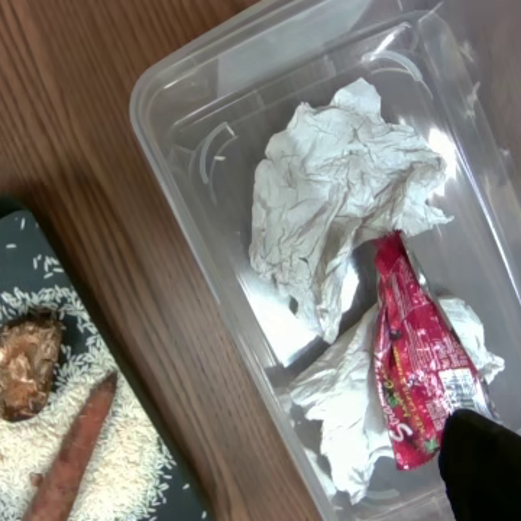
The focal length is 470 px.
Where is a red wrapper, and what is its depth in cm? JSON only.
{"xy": [427, 378], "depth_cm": 27.3}
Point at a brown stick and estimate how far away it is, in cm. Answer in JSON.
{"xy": [54, 498], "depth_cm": 28.7}
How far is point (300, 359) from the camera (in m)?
0.309
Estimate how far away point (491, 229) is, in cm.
30.6
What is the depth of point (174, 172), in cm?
28.6
